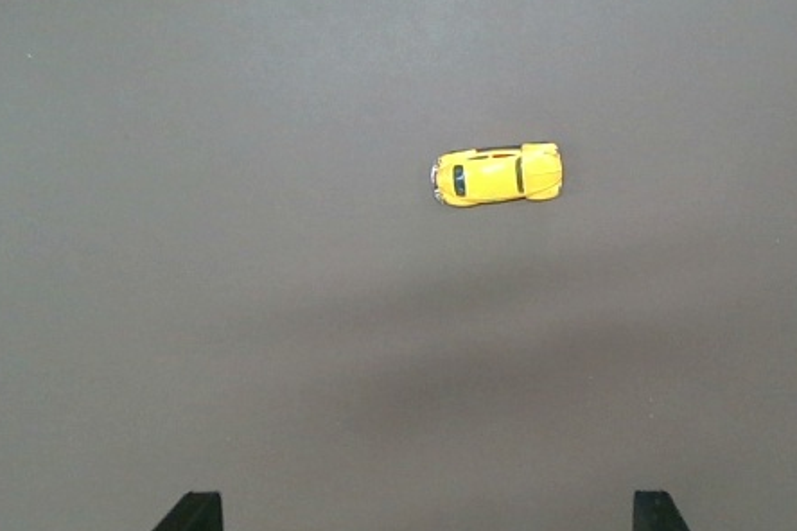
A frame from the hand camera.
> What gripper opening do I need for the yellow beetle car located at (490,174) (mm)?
46 millimeters
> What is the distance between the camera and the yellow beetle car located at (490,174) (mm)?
The yellow beetle car located at (490,174) sits about 571 millimeters away.
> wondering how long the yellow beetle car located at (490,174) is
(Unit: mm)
Around 109 millimeters long.
